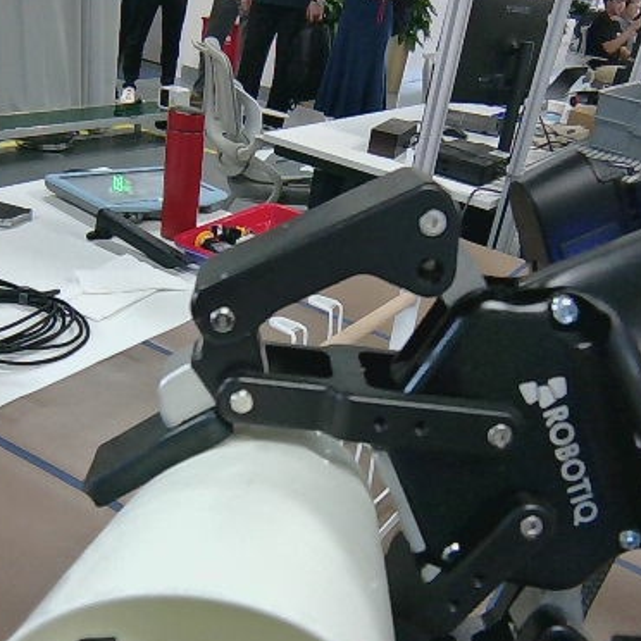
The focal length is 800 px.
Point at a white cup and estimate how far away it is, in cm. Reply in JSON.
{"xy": [233, 579], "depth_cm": 12.9}
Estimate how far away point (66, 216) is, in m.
1.434
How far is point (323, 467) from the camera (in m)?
0.184
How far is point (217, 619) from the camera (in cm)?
16.4
